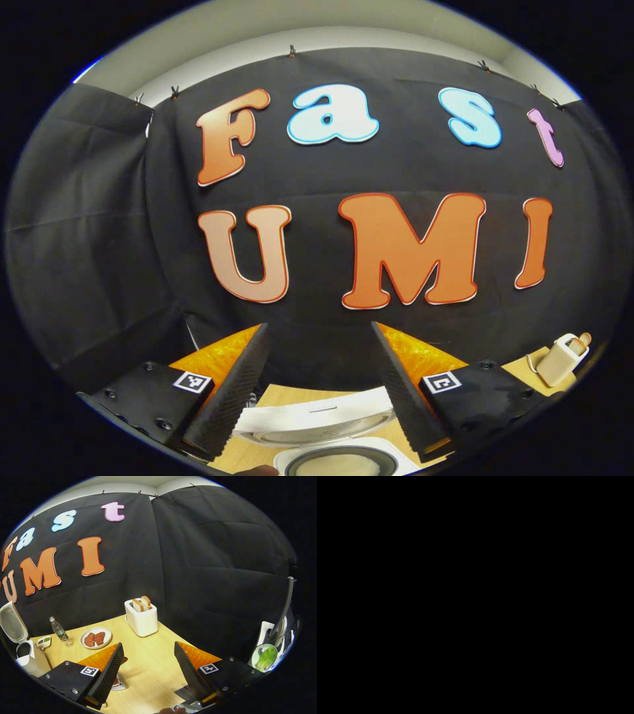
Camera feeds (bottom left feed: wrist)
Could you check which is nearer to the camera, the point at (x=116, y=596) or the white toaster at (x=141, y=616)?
The white toaster at (x=141, y=616).
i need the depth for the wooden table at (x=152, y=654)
Approximately 365 millimeters.
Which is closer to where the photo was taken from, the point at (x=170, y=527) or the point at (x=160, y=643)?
The point at (x=160, y=643).
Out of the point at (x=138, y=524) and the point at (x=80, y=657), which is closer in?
The point at (x=80, y=657).
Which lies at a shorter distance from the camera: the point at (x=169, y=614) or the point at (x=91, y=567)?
The point at (x=91, y=567).
